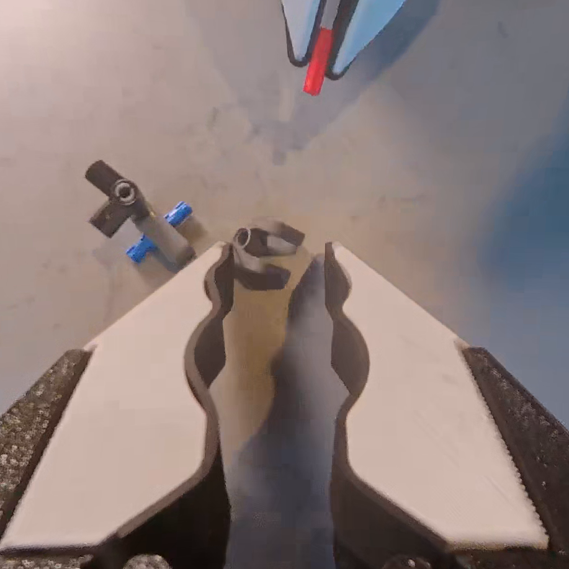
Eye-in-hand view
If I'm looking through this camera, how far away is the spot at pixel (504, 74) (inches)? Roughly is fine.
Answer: 7 inches
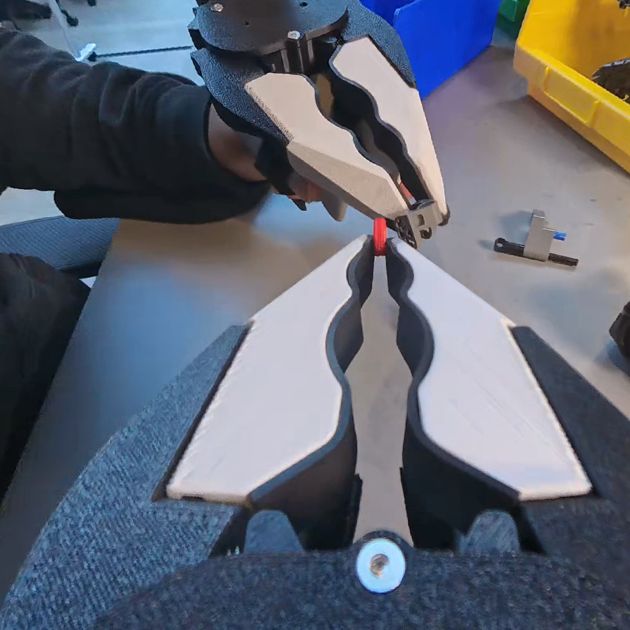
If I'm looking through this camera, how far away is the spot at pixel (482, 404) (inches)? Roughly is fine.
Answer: 3 inches
